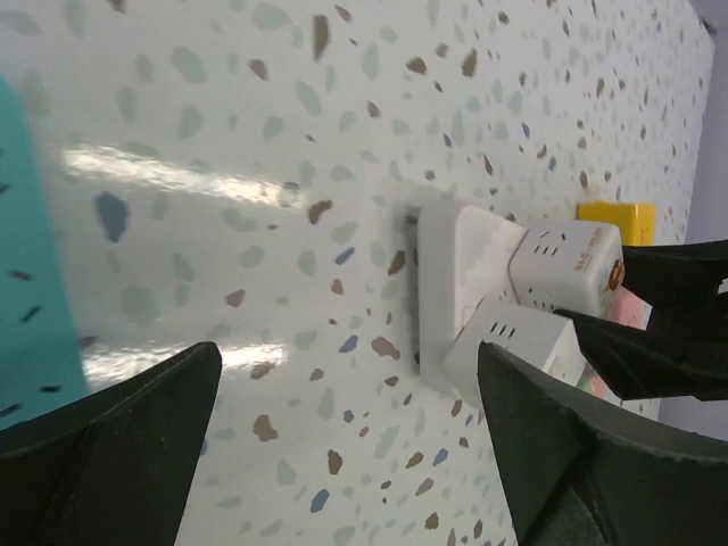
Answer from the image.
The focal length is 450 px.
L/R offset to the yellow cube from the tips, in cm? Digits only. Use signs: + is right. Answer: 26.8
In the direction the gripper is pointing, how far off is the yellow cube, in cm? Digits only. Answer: 24.6
